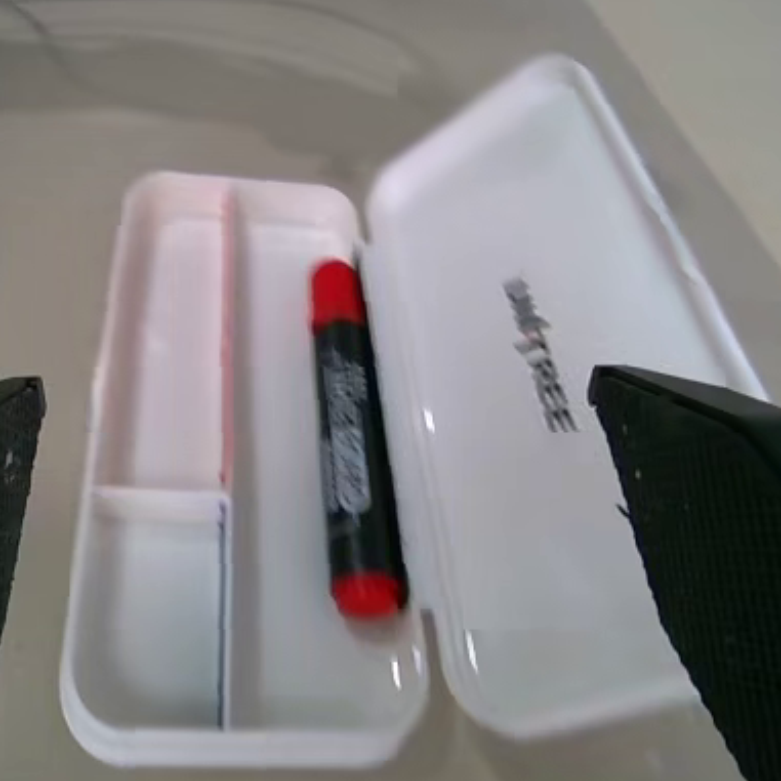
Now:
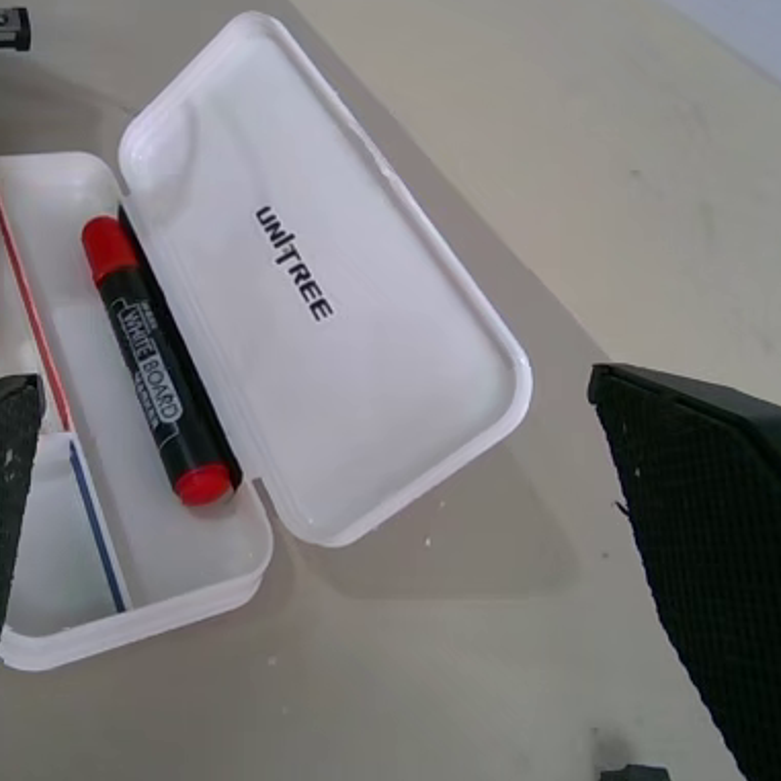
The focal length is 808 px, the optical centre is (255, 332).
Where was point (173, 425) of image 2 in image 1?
[354, 516]
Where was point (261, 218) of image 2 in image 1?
[512, 294]
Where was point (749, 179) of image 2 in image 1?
out of view
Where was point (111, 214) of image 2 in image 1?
[346, 259]
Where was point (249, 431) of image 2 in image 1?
[436, 549]
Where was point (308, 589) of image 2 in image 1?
[463, 773]
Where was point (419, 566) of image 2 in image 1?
out of view
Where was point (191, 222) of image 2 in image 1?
[431, 285]
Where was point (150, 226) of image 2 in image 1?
[383, 283]
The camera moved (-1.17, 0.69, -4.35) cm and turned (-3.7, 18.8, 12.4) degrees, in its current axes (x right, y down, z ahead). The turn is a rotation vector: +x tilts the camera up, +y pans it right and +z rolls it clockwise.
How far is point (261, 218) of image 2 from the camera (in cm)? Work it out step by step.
In image 1: (512, 294)
Lens distortion: small
Corrected for the turn = (512, 294) rotated by (3.7, -18.8, -12.4) degrees = (222, 220)
Disparity in x = 222 − 261 = -39 px
Pixels from centre = 222 − 255 = -33 px
Depth = (focal length × move right − pixels from centre × move ahead) / disparity = (808 × (-1.17) − (-33) × (-4.35)) / (-39) = (-945.36 − 143.55) / (-39) = -1088.91 / (-39) = 27.9 cm
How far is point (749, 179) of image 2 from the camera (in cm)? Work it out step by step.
In image 1: out of view, so can't triangulate
Depth by eye ≈ 46.9 cm
